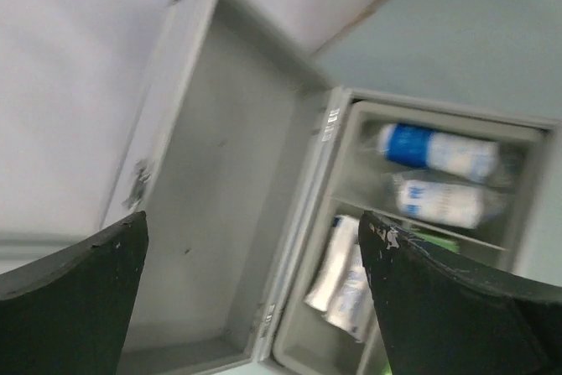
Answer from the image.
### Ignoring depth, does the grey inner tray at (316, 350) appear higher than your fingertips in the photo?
No.

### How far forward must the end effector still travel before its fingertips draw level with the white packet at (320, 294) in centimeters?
4.0 centimetres.

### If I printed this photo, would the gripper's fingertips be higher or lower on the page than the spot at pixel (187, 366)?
The gripper's fingertips are higher in the photo.

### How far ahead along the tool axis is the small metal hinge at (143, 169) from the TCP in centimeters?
The small metal hinge at (143, 169): 4.6 centimetres.

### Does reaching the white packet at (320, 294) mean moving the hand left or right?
Should be right.

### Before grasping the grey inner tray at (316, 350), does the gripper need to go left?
No.

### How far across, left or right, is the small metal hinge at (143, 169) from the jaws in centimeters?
I'd say 5.9 centimetres left.

